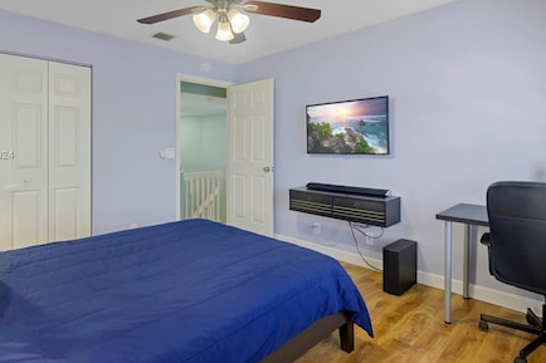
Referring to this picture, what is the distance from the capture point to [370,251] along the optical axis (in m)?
3.54

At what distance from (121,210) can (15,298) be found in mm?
2274

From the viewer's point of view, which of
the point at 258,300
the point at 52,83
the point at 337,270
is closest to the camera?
the point at 258,300

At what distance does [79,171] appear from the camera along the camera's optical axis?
3.21 meters

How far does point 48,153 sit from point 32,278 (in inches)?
74.7

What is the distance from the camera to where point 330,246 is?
3.87 m

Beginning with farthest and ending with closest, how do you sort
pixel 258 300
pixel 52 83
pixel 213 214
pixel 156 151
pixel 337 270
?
1. pixel 213 214
2. pixel 156 151
3. pixel 52 83
4. pixel 337 270
5. pixel 258 300

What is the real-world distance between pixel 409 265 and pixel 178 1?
119 inches

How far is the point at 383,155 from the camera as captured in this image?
3.31 meters

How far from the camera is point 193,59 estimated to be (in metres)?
4.05

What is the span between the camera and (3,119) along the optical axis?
2.71 metres

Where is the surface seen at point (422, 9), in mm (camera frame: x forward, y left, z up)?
(2891, -1329, 1558)

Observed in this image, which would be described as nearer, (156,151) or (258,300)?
(258,300)

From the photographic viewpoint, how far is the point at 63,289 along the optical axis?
1.46 metres

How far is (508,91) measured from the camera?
259 cm

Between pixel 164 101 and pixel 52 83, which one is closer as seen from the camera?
pixel 52 83

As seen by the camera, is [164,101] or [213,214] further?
[213,214]

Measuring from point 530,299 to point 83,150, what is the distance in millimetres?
4088

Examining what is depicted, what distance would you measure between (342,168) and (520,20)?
193cm

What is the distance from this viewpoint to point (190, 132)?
27.3 feet

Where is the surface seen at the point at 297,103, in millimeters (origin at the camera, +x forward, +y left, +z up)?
(3937, -287, 966)

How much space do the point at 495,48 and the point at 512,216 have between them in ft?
4.73

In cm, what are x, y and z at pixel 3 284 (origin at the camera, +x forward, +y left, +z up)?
(147, 124, -47)
